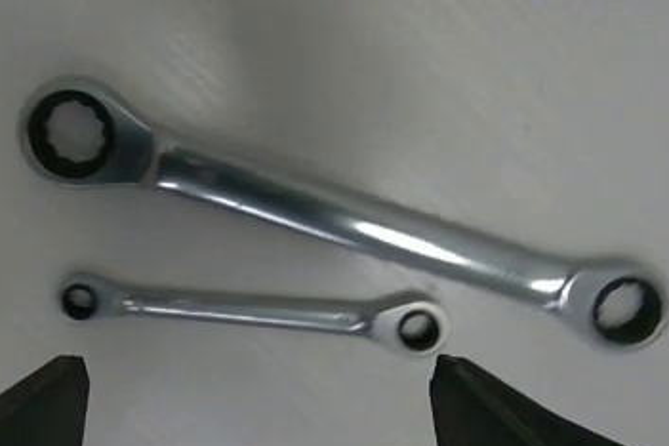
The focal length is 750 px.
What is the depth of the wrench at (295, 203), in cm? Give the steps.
True size ≈ 23.1 cm
Edges: (26, 114), (662, 326)
Apparent size = √((662 − 26)² + (326 − 114)²) = 670 px
Distance from the camera = focal length × true size ÷ apparent size = 750 × 23.1 ÷ 670 = 25.9 cm
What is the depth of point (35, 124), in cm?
24.3
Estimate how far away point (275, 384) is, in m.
0.272
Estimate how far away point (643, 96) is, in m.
0.245
